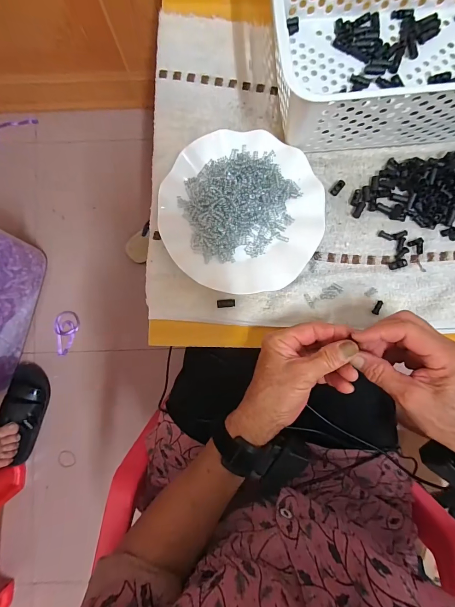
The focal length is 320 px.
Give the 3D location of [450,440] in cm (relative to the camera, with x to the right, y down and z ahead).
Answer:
(18.9, 11.6, 26.8)

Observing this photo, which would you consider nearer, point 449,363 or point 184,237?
point 449,363

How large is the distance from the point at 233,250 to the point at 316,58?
10.24 inches

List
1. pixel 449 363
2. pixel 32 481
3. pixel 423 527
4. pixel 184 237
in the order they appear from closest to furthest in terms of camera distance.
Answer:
pixel 449 363
pixel 184 237
pixel 423 527
pixel 32 481

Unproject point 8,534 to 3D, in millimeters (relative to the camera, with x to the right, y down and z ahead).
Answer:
(-573, 603, 826)

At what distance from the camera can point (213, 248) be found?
364 millimetres

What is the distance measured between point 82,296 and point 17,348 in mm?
207

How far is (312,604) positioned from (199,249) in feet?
1.117

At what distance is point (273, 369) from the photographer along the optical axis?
0.997ft

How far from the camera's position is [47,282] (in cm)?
86.3

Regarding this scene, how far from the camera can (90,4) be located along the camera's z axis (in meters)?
0.608

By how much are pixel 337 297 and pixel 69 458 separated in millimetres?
832

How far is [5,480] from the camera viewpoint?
78.3 centimetres

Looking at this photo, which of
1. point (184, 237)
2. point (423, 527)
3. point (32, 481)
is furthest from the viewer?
point (32, 481)

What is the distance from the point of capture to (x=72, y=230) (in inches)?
33.86

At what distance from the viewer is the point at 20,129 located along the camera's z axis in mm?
875

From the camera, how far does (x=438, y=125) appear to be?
33.2 cm

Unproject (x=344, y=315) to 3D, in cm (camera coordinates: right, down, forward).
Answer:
(13.7, 1.4, 36.8)

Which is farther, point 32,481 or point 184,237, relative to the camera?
point 32,481

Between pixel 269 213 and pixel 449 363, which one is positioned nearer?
pixel 449 363

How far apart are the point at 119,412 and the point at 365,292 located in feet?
2.414

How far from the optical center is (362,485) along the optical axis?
39.2 centimetres

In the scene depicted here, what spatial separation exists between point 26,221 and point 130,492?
2.588 ft
